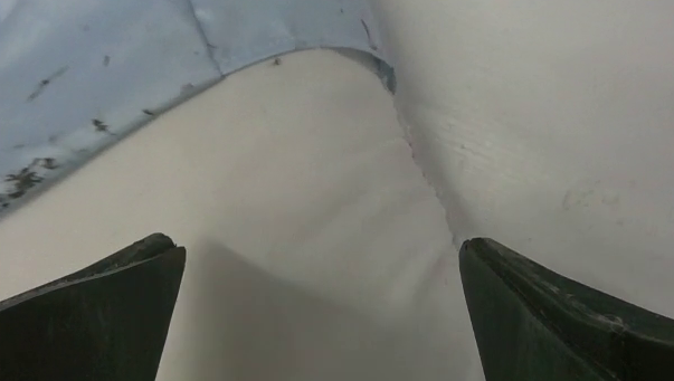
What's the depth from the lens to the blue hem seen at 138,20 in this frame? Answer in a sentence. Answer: The range from the camera to the blue hem seen at 138,20 is 207 mm.
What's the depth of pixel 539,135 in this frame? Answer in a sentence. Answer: The range from the camera to pixel 539,135 is 283 mm.
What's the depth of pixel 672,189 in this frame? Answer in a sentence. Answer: The range from the camera to pixel 672,189 is 261 mm.
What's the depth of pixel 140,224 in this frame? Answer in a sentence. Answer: The range from the camera to pixel 140,224 is 177 mm.
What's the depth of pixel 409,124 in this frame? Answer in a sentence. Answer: The range from the camera to pixel 409,124 is 308 mm.
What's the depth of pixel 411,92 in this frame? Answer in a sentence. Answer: The range from the camera to pixel 411,92 is 307 mm.
